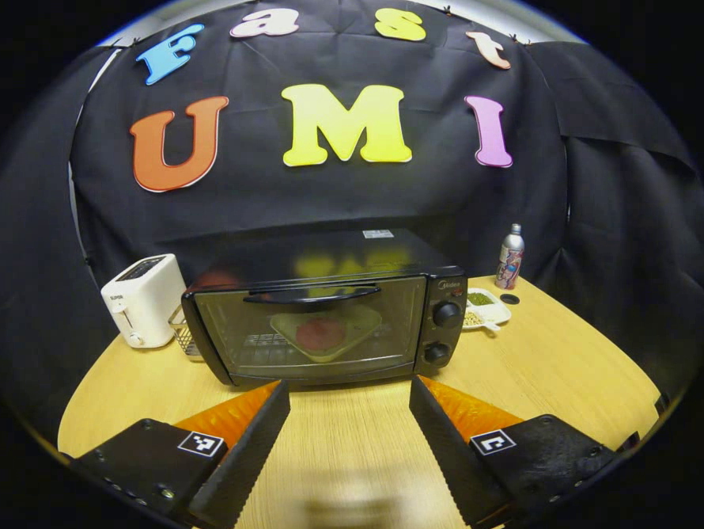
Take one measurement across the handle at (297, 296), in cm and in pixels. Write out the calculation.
Physical size ≈ 13.0 cm
Endpoints: (243, 299), (375, 292)
Apparent size = sqrt((375 - 243)^2 + (299 - 292)^2) = 132 px
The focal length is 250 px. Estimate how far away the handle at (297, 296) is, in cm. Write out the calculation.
Distance = focal length * physical size / apparent size = 250 * 13.0 / 132 = 24.6 cm
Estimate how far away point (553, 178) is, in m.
0.63
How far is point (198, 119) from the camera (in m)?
0.42
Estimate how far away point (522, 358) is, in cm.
32.6
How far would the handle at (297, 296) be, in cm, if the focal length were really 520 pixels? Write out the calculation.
Distance = focal length * physical size / apparent size = 520 * 13.0 / 132 = 51.2 cm
